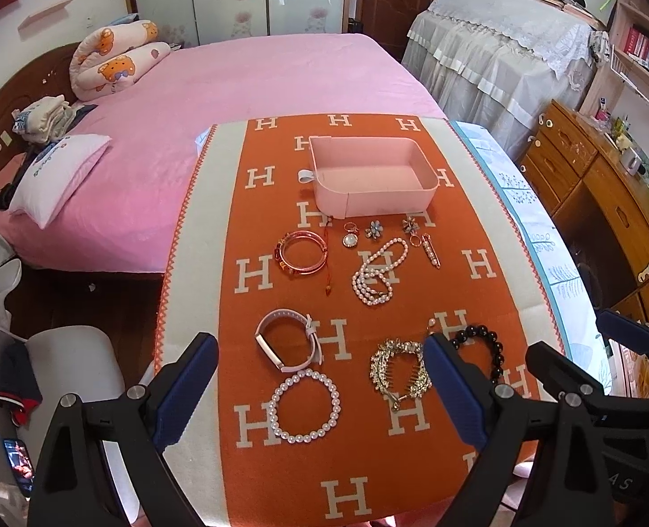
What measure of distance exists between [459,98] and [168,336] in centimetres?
183.2

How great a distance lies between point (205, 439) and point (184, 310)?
0.149m

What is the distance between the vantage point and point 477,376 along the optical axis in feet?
0.265

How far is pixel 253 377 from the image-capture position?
0.255m

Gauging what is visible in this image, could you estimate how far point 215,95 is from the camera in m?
0.838

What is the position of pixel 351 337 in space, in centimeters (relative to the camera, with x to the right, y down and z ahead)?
(2.9, 7.8, 28.3)

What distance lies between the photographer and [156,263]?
710mm

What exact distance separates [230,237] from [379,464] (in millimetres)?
318

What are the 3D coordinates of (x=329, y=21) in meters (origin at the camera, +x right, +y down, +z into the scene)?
(0.054, -2.275, 1.834)

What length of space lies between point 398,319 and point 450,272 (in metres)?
0.101

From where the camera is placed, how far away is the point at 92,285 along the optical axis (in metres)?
0.972

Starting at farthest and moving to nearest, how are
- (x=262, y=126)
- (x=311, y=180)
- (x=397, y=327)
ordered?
(x=262, y=126), (x=311, y=180), (x=397, y=327)

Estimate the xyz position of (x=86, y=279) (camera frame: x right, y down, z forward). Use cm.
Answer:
(-110.7, 8.7, 92.0)

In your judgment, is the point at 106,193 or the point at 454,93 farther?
the point at 454,93

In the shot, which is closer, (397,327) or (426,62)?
(397,327)

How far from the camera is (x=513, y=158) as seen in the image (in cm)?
117.5

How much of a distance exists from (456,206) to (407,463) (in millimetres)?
362

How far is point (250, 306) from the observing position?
0.296 m

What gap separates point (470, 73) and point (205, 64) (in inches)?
58.51

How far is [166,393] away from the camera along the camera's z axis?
7.1cm

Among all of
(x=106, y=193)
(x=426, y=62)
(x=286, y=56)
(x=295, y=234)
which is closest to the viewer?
(x=295, y=234)

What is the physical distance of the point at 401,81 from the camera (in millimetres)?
952

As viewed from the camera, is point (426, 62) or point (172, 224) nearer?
point (172, 224)
